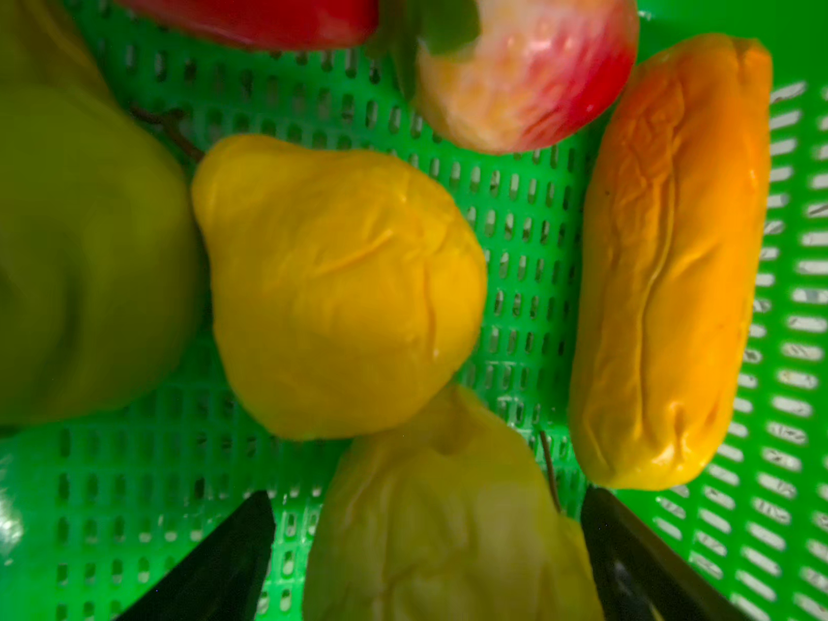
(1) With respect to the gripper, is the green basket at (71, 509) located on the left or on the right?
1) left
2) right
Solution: 1
